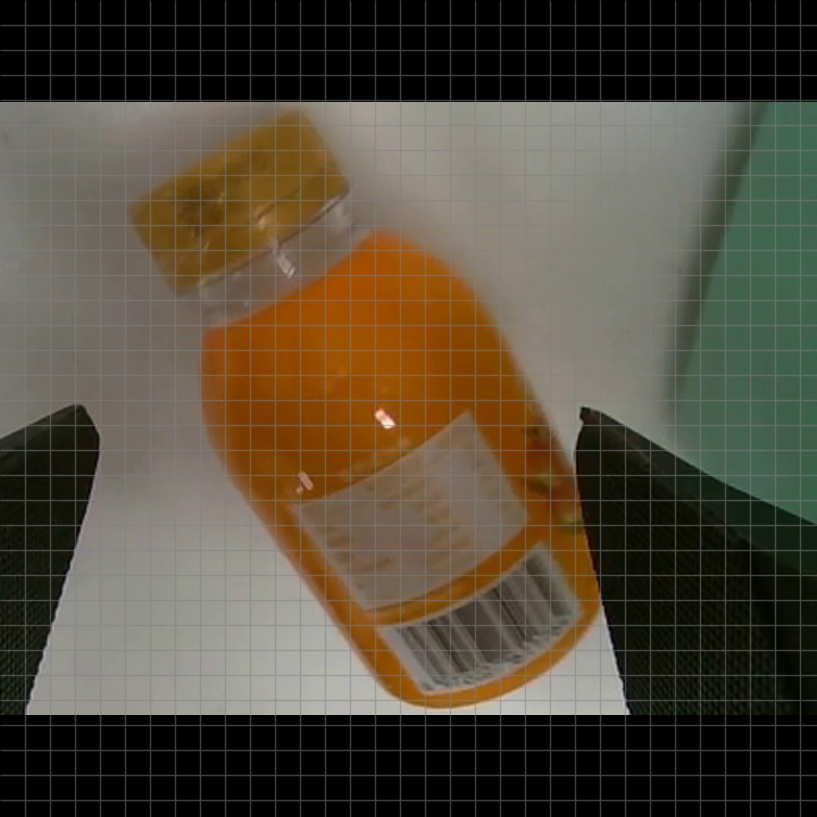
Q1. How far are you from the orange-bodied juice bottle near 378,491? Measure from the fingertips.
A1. 1.7 cm

